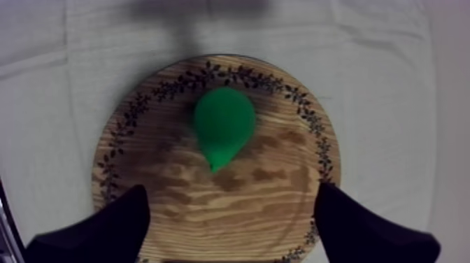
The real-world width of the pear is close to 6.2 cm.
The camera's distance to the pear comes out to 25.1 cm.
